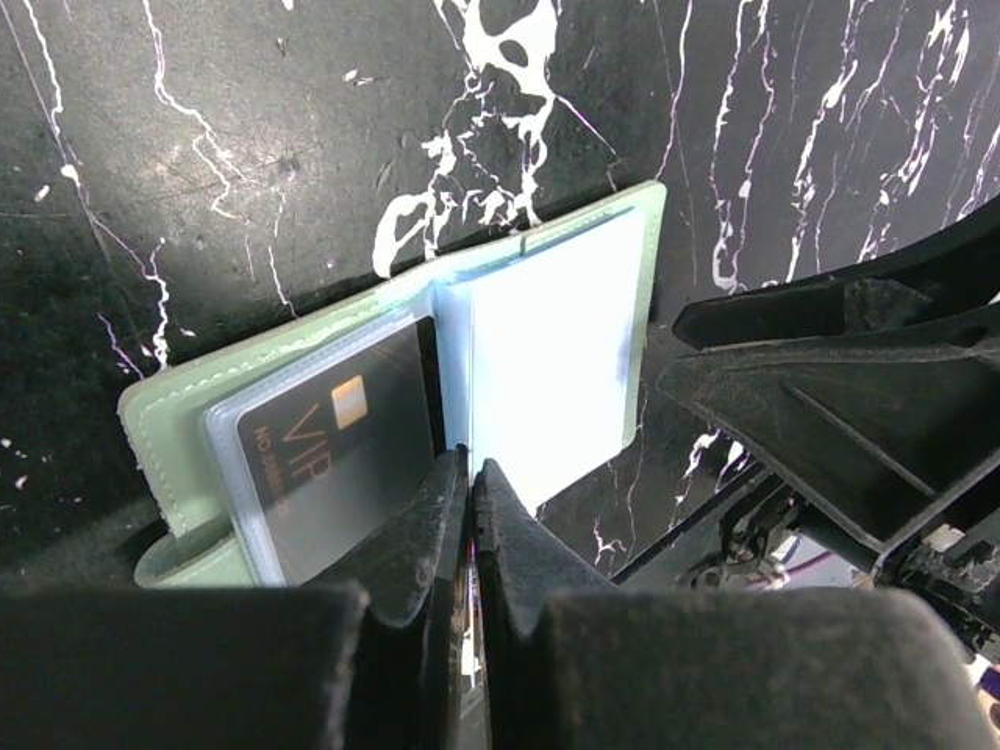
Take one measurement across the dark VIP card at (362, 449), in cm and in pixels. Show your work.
True size ~ 5.2 cm
Opposite edges: (260, 501), (439, 411)
Apparent size = sqrt((439 - 260)**2 + (501 - 411)**2) = 200 px
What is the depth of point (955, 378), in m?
0.172
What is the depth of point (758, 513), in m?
0.408
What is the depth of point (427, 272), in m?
0.164
